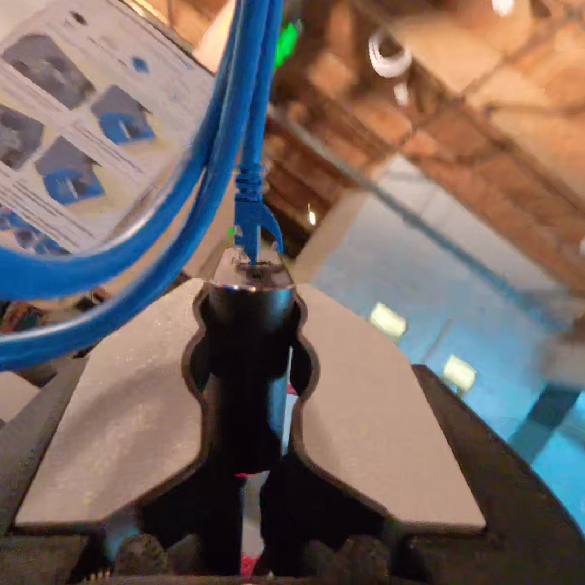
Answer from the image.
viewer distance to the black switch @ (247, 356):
0.11 metres
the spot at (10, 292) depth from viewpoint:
0.07 metres
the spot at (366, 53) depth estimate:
3.98 metres
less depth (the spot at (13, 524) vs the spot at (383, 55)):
The spot at (13, 524)
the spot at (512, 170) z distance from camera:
4.24 metres
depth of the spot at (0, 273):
0.07 metres
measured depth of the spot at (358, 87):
4.35 metres
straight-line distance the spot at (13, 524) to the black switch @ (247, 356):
0.06 metres
